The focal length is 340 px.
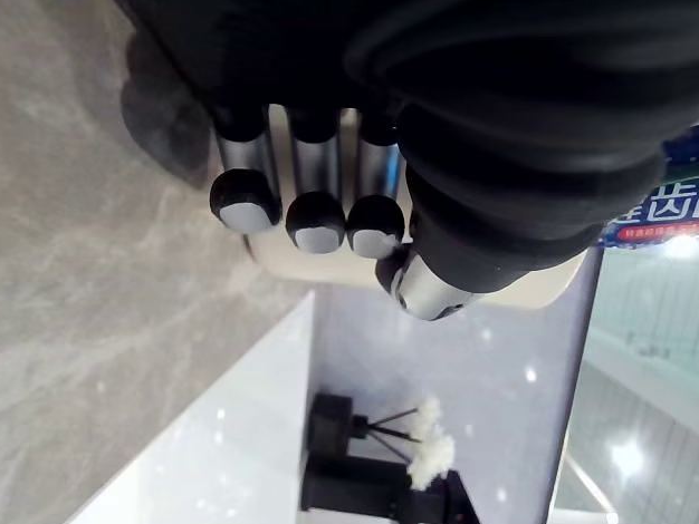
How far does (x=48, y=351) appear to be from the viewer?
0.090 meters

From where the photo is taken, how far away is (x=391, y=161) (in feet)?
0.364

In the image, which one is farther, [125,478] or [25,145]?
[125,478]

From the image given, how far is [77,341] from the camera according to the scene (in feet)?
0.323

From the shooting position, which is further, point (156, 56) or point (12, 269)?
point (156, 56)

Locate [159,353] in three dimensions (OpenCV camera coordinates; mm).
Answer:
(-76, 37, 136)

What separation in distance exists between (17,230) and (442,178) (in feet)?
0.308

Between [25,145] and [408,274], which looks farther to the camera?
[408,274]

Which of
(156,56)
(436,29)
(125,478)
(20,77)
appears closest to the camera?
(436,29)

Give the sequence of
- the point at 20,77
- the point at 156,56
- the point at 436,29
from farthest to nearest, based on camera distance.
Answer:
the point at 156,56 > the point at 20,77 > the point at 436,29

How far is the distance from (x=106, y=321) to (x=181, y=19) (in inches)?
3.47

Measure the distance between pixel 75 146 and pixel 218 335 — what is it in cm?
11.5

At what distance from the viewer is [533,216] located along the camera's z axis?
61mm

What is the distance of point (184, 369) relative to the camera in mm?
156

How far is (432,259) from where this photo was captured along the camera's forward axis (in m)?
0.095

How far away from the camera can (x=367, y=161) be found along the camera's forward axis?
111mm

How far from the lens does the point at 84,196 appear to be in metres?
0.093

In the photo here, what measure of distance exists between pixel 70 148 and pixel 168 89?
1.67 inches

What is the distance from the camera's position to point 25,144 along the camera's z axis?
0.251ft

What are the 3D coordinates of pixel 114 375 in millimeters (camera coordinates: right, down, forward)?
(-79, 38, 115)

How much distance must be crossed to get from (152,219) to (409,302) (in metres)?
0.094

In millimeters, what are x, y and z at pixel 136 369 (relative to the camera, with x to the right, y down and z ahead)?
(-77, 39, 125)
